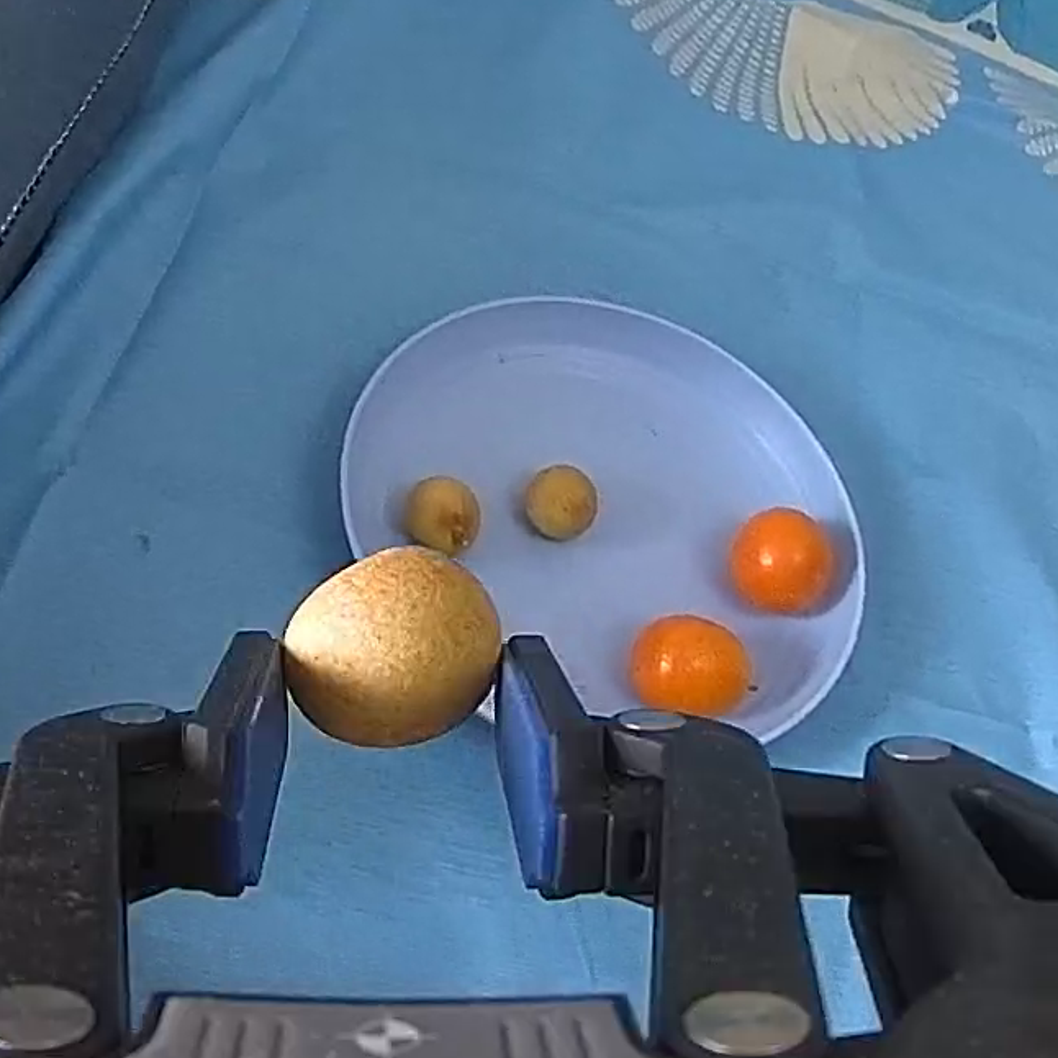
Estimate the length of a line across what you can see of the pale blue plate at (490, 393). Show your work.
True span ≈ 20.0 cm
Edge pixels: (392, 354), (848, 656)
Apparent span = sqrt((848 - 392)^2 + (656 - 354)^2) = 547 px
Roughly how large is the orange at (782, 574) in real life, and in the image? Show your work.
True span ≈ 3.7 cm
Edge pixels: (782, 508), (782, 611)
Apparent span = 611 - 508 = 103 px
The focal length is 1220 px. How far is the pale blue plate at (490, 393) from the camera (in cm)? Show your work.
Distance = focal length * true span / apparent span = 1220 * 20.0 / 547 = 44.6 cm
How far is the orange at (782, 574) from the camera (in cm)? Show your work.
Distance = focal length * true span / apparent span = 1220 * 3.7 / 103 = 43.8 cm
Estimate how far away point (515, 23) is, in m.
0.63
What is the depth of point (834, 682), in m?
0.39
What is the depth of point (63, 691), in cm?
36.4
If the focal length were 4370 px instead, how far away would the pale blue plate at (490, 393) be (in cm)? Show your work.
Distance = focal length * true span / apparent span = 4370 * 20.0 / 547 = 159.8 cm
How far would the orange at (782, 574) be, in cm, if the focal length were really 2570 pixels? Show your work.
Distance = focal length * true span / apparent span = 2570 * 3.7 / 103 = 92.3 cm
